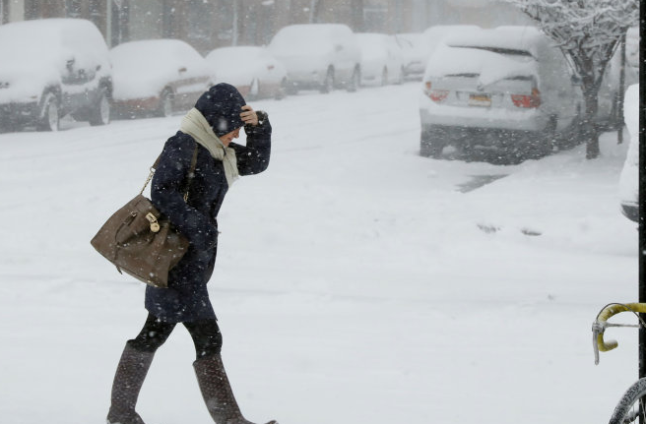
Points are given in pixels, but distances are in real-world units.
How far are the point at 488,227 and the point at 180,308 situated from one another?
23.8 ft

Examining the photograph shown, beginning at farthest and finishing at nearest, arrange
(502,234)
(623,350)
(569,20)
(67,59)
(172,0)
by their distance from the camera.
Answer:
(172,0), (67,59), (569,20), (502,234), (623,350)

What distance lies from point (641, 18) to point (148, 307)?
93.4 inches

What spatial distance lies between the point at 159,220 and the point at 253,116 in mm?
629

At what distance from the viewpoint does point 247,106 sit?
18.6 ft

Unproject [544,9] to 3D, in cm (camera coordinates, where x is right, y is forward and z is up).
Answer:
(298, 1792, 274)

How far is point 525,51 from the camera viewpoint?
1767 cm

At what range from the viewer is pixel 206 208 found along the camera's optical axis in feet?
18.2

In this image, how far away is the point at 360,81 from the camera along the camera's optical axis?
3818cm

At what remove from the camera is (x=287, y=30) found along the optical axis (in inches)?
1432

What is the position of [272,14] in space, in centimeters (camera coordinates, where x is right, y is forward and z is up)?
(-194, 5025, 755)

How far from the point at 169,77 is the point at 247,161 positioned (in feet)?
68.8

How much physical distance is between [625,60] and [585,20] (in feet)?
14.7

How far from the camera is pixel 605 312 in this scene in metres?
4.11

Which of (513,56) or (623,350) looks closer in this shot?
(623,350)

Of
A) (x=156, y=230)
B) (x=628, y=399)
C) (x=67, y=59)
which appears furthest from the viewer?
(x=67, y=59)

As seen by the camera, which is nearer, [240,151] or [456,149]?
[240,151]

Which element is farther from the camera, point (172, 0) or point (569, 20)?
point (172, 0)

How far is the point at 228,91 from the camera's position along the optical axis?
5.52 metres

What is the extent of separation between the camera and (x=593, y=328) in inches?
159

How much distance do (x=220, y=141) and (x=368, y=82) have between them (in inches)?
1317

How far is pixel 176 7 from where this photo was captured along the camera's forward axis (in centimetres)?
4429

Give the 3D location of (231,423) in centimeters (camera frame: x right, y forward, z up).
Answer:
(-38, 548, -88)
